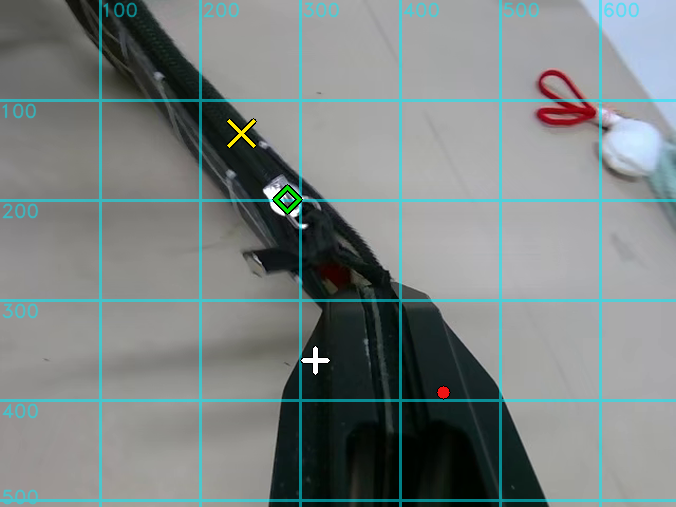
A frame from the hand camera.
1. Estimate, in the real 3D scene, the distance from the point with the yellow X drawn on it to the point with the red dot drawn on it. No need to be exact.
Roughly 93 mm.
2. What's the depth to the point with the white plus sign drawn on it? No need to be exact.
Approximately 69 mm.
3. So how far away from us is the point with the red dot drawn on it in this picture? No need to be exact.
About 60 mm.
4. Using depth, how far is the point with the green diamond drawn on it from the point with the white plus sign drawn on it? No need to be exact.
It's about 49 mm.
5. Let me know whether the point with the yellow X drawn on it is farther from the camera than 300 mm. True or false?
False
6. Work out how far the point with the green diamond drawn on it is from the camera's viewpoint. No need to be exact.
Roughly 106 mm from the viewpoint.
